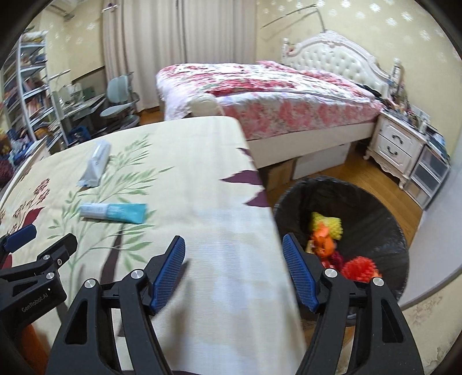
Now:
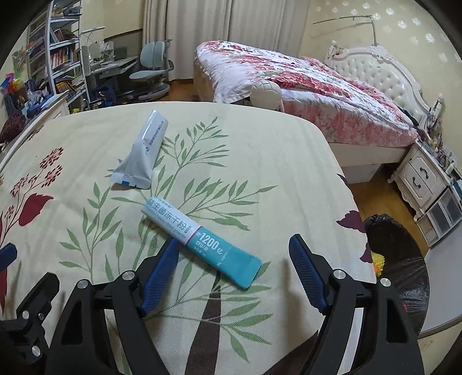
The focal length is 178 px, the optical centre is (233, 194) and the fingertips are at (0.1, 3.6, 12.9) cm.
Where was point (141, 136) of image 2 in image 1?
[92, 156]
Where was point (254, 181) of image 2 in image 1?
[160, 167]
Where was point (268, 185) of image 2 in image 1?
[167, 167]
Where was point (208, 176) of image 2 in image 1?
[131, 171]
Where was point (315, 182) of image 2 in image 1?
[208, 157]
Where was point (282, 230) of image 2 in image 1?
[170, 191]
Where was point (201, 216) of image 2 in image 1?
[122, 192]
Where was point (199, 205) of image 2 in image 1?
[122, 187]
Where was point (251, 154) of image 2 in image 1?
[164, 151]
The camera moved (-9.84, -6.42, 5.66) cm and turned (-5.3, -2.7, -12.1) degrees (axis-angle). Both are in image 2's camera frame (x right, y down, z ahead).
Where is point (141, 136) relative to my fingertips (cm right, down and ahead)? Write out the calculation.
In image 1: (92, 156)
Lens distortion: too large to triangulate
Depth ≈ 15.0 cm
Right of the camera ≈ -8.9 cm
Down from the camera ≈ -5.6 cm
From the fingertips = (right, down, depth) − fingertips = (-8.9, -5.6, 15.0) − (0.1, 3.6, 12.9) = (-9.0, -9.2, 2.1) cm
Between the fingers? no
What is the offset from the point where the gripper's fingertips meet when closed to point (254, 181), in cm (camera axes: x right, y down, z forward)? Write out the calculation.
In image 1: (160, 167)
Lens distortion: too large to triangulate
Depth ≈ 16.8 cm
Right of the camera = (x − centre x) × depth ÷ focal length = (254 − 233) × 16.8 ÷ 178 = 2.0 cm
Down from the camera = (y − centre y) × depth ÷ focal length = (181 − 194) × 16.8 ÷ 178 = -1.2 cm
From the fingertips = (right, down, depth) − fingertips = (2.0, -1.2, 16.8) − (0.1, 3.6, 12.9) = (1.9, -4.8, 3.9) cm
Between the fingers? no
